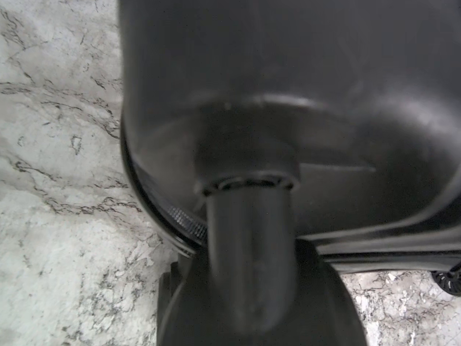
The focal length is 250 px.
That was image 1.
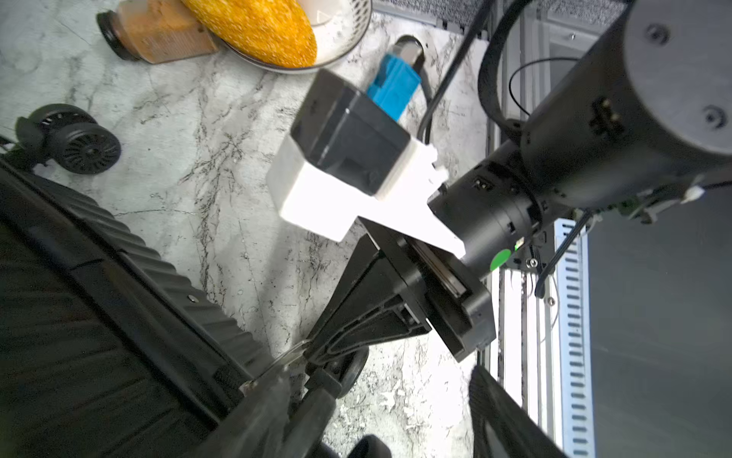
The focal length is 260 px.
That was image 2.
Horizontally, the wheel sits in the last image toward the left.
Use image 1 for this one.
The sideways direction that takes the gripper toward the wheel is right.
